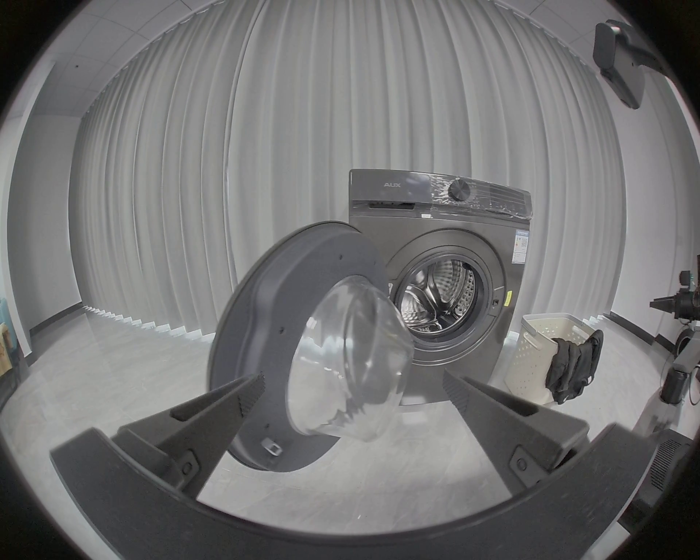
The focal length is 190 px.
(1) Depth estimate for point (483,306), please.
Solution: 54.9 centimetres.
(2) Is point (301,219) nearer to the camera than point (301,443), or the other way round?
Solution: Point (301,443).
(3) How far into the scene is the dark grey front-loading washing machine at (478,225), counting from the camera?
Solution: 47.0 centimetres.
(4) Give me the range from the camera to point (433,292).
Solution: 83.2 centimetres.
(5) What depth would a depth sensor at the camera report for point (261,185)?
Solution: 83.4 centimetres.
(6) Measure point (261,185) to the dark grey front-loading washing machine at (478,225), straight line.
Solution: 93.6 centimetres.
